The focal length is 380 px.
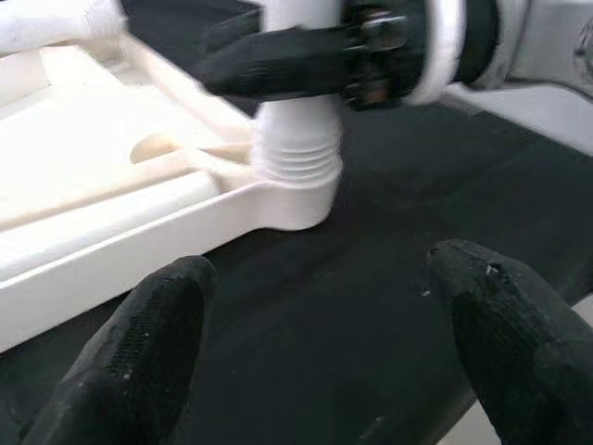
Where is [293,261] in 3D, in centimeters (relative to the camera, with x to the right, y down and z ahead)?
(-0.4, 2.4, 22.1)

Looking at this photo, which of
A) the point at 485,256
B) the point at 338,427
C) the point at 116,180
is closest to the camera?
the point at 485,256

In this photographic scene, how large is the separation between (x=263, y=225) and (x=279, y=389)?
9.6 centimetres

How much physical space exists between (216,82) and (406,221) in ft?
0.522

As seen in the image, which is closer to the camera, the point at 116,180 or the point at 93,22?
the point at 116,180

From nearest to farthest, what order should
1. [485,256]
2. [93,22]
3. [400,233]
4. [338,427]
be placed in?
[485,256], [338,427], [400,233], [93,22]

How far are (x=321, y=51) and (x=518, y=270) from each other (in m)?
0.108

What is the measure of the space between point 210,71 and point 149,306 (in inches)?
4.16

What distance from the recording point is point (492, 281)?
7.2cm

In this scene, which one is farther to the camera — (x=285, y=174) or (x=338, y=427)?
(x=285, y=174)

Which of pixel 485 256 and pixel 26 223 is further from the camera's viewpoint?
pixel 26 223

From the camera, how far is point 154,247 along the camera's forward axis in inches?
7.16

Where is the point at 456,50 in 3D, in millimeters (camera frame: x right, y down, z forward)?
(63, -69, 149)

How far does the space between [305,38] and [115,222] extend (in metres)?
0.124

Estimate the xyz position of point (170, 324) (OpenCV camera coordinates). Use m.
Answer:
(-0.025, 0.020, 0.072)

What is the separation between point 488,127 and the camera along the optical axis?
0.348 meters

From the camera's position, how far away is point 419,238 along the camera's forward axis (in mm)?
242

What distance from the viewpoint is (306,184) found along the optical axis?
0.685 ft

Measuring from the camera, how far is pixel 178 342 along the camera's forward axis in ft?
0.240

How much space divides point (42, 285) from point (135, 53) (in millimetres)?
270

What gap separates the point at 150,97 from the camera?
33.3 cm

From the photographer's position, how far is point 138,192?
198mm

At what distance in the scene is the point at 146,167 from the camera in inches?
8.15
